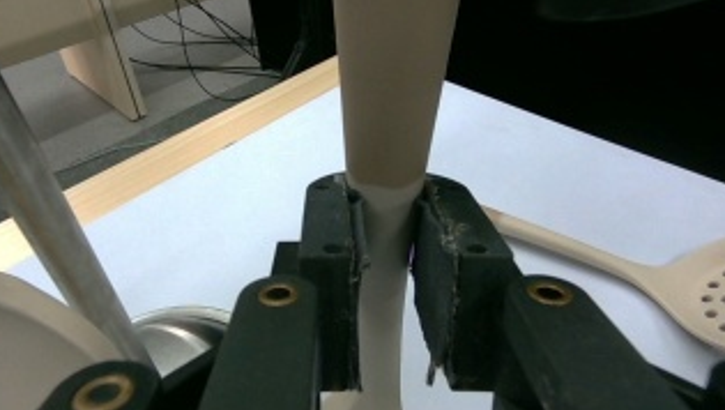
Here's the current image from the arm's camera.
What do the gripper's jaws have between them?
A beige utensil handle
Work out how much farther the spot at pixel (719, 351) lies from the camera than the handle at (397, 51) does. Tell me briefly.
About 24.6 centimeters further away.
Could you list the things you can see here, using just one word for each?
Gripper, handle, skimmer, table, cables, bowl, rod
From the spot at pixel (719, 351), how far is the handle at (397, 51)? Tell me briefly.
Straight line: 34.3 centimeters.
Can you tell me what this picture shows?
A black robotic gripper holds an upright beige handle over a white surface, with a perforated utensil lying to the right and a shiny metal object at the lower left.
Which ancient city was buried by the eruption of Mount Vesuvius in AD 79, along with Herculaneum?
Pompeii
